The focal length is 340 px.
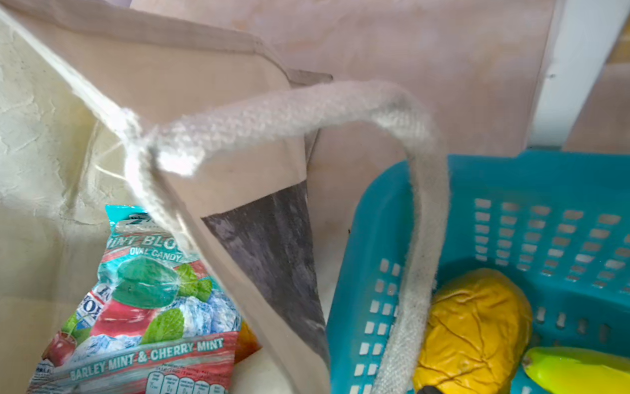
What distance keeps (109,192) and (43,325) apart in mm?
122

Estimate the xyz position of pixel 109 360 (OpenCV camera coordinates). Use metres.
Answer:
(-0.115, 0.085, 0.166)

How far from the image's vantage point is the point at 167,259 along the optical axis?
8.04 inches

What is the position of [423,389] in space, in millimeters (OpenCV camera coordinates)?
(28, 49, 96)

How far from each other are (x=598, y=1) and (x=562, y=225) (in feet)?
0.357

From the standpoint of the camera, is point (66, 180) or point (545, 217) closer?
point (545, 217)

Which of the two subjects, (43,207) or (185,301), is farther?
(43,207)

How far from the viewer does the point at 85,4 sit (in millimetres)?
113

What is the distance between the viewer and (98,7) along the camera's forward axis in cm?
11.7

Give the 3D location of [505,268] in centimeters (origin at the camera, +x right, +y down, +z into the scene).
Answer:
(11.3, 4.2, 23.2)

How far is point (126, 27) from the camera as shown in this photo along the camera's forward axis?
12.6 centimetres

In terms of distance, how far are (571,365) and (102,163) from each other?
343mm

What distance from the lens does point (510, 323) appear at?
0.196m

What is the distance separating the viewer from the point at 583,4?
3.65 inches

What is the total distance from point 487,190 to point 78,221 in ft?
1.067

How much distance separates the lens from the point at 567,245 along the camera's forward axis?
0.187m

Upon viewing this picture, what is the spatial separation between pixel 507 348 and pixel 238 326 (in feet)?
0.457

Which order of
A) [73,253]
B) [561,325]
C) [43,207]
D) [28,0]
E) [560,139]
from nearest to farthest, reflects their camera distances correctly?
[28,0], [560,139], [561,325], [43,207], [73,253]

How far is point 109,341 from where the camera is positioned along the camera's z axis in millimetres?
171

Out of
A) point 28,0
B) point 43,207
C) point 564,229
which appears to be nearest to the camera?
point 28,0

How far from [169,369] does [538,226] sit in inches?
7.64

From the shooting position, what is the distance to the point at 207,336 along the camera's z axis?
0.175 meters

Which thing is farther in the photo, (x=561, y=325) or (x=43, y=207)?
(x=43, y=207)
